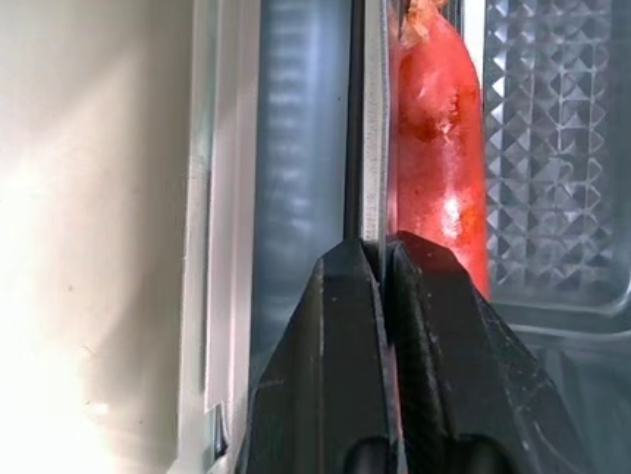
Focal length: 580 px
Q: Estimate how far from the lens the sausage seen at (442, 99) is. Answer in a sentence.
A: The sausage seen at (442, 99) is at a depth of 10.6 cm.
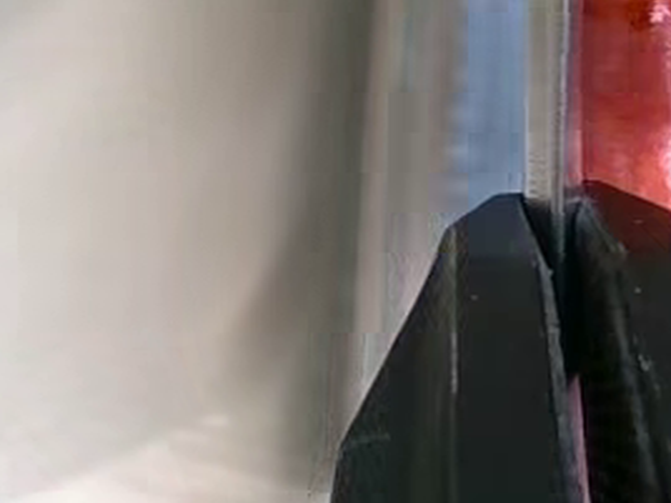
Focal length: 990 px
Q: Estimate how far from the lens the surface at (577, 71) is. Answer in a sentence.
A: The surface at (577, 71) is at a depth of 10.4 cm.
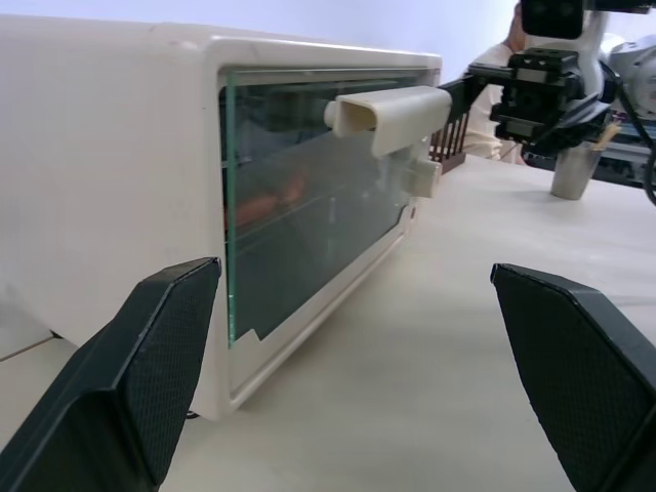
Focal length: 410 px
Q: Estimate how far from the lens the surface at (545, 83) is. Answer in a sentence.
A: The surface at (545, 83) is at a depth of 24.7 cm.
